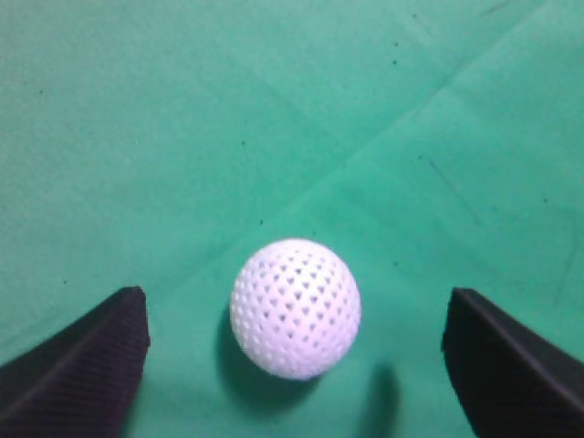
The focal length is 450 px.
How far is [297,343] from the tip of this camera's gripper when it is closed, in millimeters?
9

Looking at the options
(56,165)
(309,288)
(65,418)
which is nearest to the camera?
(65,418)

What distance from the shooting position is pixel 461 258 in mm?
170

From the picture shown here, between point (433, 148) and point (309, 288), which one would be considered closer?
point (309, 288)

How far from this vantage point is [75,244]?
0.158 meters

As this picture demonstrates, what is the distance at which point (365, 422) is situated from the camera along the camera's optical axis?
168 millimetres

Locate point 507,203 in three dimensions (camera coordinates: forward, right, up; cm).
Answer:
(17.1, 8.2, 0.0)

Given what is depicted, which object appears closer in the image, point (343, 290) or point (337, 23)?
point (343, 290)

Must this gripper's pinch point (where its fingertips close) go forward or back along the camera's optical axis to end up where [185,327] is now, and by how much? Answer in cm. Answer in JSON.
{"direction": "forward", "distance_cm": 4.1}

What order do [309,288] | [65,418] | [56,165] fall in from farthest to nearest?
1. [56,165]
2. [309,288]
3. [65,418]

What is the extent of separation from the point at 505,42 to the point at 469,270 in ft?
0.285

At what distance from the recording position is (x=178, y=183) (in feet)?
0.527

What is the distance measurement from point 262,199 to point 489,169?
0.087 m

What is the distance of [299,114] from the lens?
0.538 ft

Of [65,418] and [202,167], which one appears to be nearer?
[65,418]

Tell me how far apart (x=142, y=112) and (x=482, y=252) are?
0.135 m

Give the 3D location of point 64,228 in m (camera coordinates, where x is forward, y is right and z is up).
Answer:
(0.157, -0.079, -0.009)

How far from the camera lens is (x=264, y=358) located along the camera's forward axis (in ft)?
0.415

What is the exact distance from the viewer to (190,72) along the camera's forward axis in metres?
0.161

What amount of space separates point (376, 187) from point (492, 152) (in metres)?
0.046

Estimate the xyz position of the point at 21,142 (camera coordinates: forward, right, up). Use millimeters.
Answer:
(156, -93, 21)

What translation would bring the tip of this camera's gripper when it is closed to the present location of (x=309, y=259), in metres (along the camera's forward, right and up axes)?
(0.007, 0.003, 0.016)

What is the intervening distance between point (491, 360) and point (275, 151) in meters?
0.098

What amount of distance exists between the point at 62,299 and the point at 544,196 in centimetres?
18.0

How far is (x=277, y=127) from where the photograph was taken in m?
0.163

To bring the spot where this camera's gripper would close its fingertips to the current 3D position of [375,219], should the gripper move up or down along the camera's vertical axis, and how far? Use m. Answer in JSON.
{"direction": "up", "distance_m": 0.026}

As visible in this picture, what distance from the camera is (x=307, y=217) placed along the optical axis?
16.5cm
